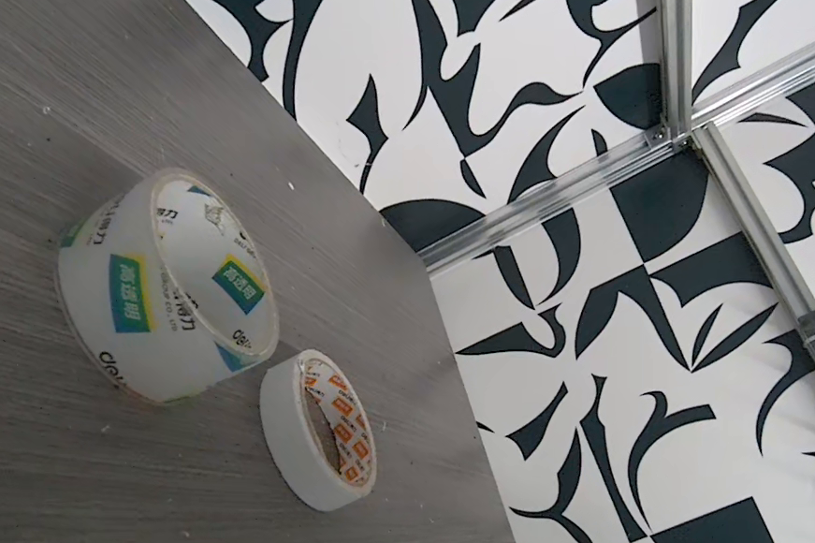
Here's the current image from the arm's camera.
- lens-to-white tape roll at [168, 300] distance (centimetres): 24.8
- the white tape roll at [168, 300] width across (centimetres): 9.6
